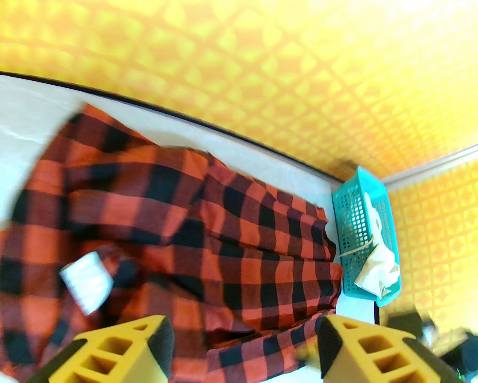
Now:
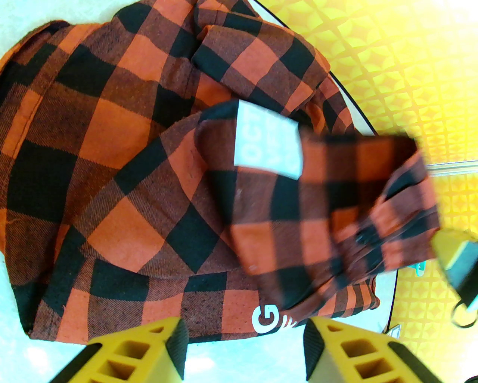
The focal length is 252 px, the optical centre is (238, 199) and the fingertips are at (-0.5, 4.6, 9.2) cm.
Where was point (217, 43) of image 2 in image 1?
[80, 212]
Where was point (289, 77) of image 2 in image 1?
[158, 207]
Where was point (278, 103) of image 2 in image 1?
[155, 234]
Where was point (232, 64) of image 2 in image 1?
[99, 222]
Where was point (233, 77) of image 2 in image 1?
[109, 230]
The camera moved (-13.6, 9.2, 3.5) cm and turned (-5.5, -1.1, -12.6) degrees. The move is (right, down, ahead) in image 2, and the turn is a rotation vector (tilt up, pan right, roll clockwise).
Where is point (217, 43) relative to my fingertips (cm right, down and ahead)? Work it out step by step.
Same point in image 1: (80, 212)
Lens distortion: too large to triangulate
Depth ≈ 18.5 cm
Right of the camera ≈ -1.9 cm
Down from the camera ≈ -13.5 cm
From the fingertips = (right, down, depth) - fingertips = (-1.9, -13.5, 18.5) - (-0.5, 4.6, 9.2) = (-1.4, -18.1, 9.3) cm
Between the fingers? no
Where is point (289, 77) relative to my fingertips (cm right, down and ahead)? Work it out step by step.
Same point in image 1: (158, 207)
Lens distortion: too large to triangulate
Depth ≈ 23.6 cm
Right of the camera ≈ 5.4 cm
Down from the camera ≈ -12.7 cm
From the fingertips = (right, down, depth) - fingertips = (5.4, -12.7, 23.6) - (-0.5, 4.6, 9.2) = (5.9, -17.3, 14.4) cm
Between the fingers? no
